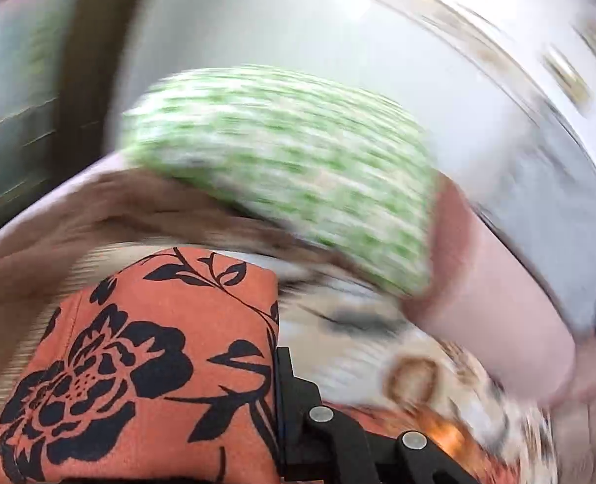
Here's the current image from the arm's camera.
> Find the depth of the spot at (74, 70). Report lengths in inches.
19 inches.
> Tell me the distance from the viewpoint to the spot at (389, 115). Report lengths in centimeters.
47 centimeters.
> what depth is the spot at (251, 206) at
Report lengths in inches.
15 inches.
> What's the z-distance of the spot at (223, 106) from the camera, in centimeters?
37 centimeters.
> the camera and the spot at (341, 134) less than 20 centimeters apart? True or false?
False.
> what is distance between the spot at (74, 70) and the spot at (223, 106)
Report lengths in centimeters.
49 centimeters.
